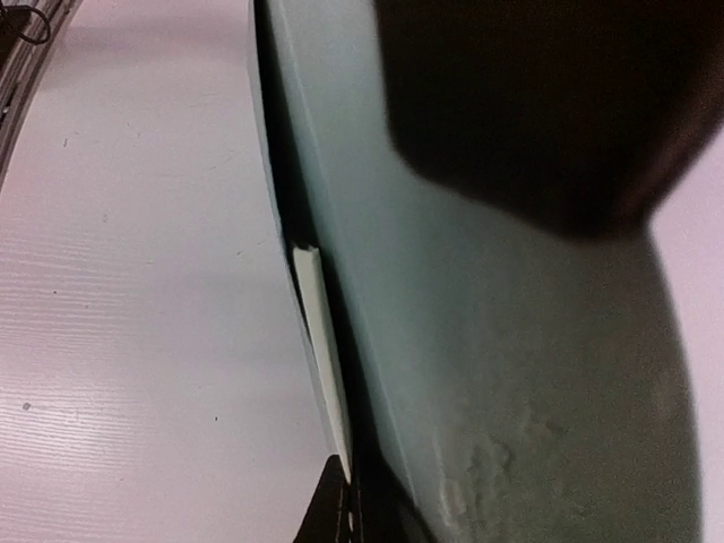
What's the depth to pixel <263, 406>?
about 30.5cm
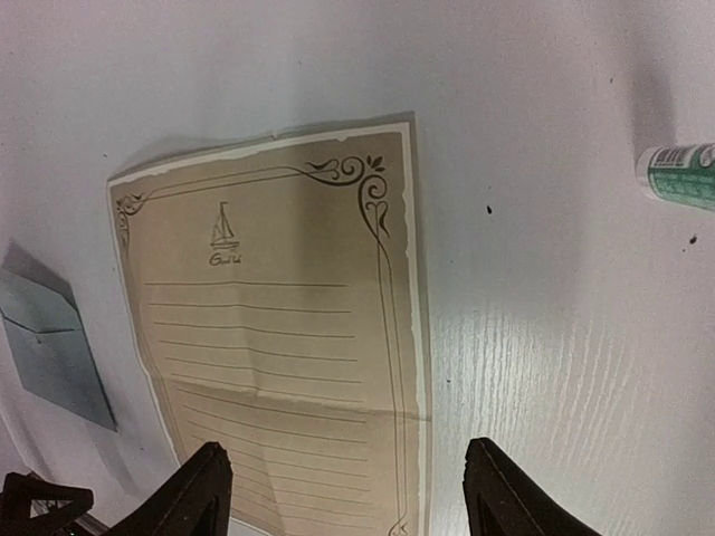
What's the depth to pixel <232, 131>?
about 16.5cm
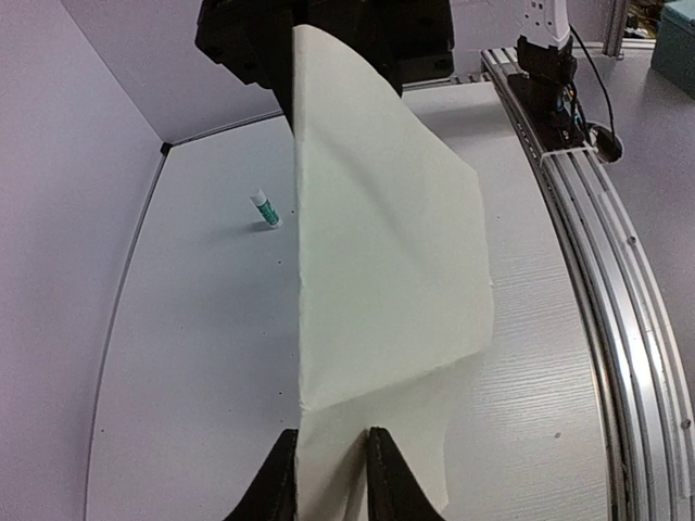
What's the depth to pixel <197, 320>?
about 51.4cm
